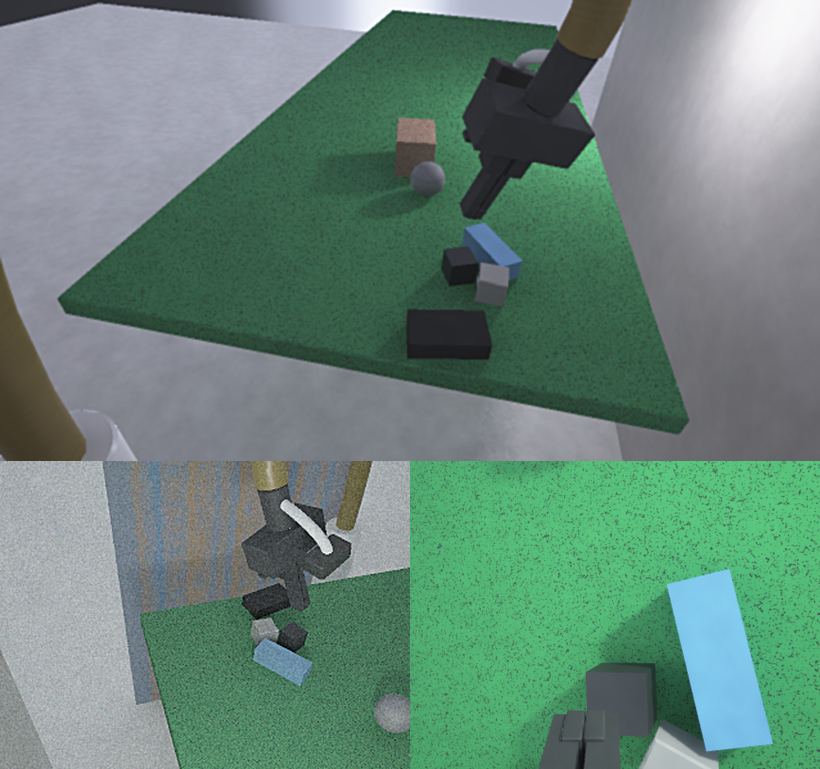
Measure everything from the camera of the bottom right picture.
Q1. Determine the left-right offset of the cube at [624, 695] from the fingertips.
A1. Just about 17 mm right.

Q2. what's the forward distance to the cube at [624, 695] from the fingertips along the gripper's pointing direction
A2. It's 61 mm.

